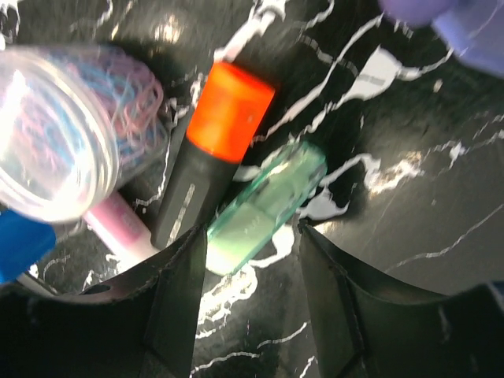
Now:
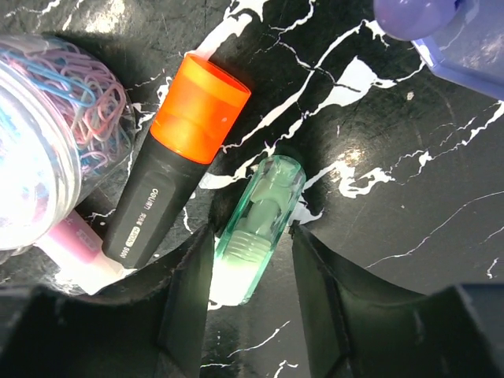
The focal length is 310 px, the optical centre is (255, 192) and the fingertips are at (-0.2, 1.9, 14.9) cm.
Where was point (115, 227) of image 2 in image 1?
[160, 219]
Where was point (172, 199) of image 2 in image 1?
[207, 194]
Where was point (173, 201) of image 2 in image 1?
[209, 196]
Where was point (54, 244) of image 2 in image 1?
[100, 226]
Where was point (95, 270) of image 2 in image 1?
[136, 252]
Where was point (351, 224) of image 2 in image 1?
[378, 219]
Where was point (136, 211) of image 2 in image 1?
[177, 205]
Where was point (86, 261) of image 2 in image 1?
[126, 245]
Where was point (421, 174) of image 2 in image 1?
[453, 168]
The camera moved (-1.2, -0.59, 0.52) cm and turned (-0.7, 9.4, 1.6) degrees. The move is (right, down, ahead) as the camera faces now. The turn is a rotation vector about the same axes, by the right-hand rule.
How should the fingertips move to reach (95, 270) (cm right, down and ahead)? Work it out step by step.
In image 1: (136, 252)
Lens distortion: small
Corrected for the turn = (136, 252) rotated by (0.7, -9.4, -1.6) degrees = (75, 257)
Shift in x = 75 - 95 = -20 px
Pixels from centre = 75 - 255 = -180 px
Depth = (focal length * move right - pixels from centre * move ahead) / shift = (310 * (-1.2) - (-180) * 0.52) / (-20) = (-372 - (-93.6)) / (-20) = -278.4 / (-20) = 13.9 cm
Right of the camera = (x - centre x) * depth / focal length = (95 - 255) * 13.9 / 310 = -7.2 cm
Down from the camera = (y - centre y) * depth / focal length = (270 - 192) * 13.9 / 310 = 3.5 cm
From the fingertips = (right, down, depth) - fingertips = (-7.2, 3.5, 13.9) - (-0.2, 1.9, 14.9) = (-7.0, 1.6, -1.0) cm
Would the fingertips close on that exact spot? no
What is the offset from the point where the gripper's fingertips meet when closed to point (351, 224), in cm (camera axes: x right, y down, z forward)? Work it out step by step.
In image 1: (378, 219)
Lens distortion: small
Corrected for the turn = (378, 219) rotated by (0.7, -9.4, -1.6) degrees = (323, 211)
Shift in x = 323 - 351 = -28 px
Pixels from centre = 323 - 255 = 68 px
Depth = (focal length * move right - pixels from centre * move ahead) / shift = (310 * (-1.2) - 68 * 0.52) / (-28) = (-372 - 35.36) / (-28) = -407.36 / (-28) = 14.5 cm
Right of the camera = (x - centre x) * depth / focal length = (351 - 255) * 14.5 / 310 = 4.5 cm
Down from the camera = (y - centre y) * depth / focal length = (224 - 192) * 14.5 / 310 = 1.5 cm
From the fingertips = (right, down, depth) - fingertips = (4.5, 1.5, 14.5) - (-0.2, 1.9, 14.9) = (4.7, -0.4, -0.4) cm
Would the fingertips close on that exact spot? maybe
